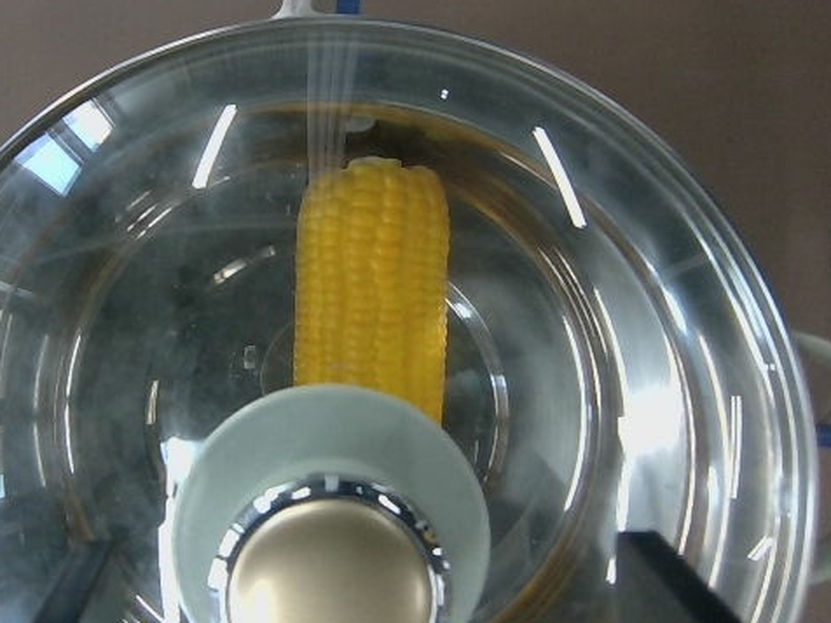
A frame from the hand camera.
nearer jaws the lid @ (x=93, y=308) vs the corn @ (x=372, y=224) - the corn
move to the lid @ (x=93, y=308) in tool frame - left: 7.8 cm, then up: 3.3 cm, then forward: 9.8 cm
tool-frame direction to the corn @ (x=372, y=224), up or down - up
